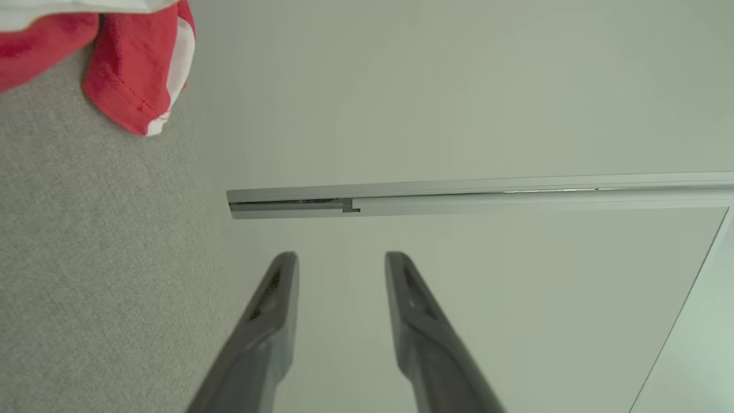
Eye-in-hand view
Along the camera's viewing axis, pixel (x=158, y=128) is 236 mm out.
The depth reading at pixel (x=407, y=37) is 632 mm.
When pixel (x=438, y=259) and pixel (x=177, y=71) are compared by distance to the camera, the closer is pixel (x=177, y=71).
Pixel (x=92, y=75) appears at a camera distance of 180 mm.
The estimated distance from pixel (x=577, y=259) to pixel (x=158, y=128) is 857 mm.
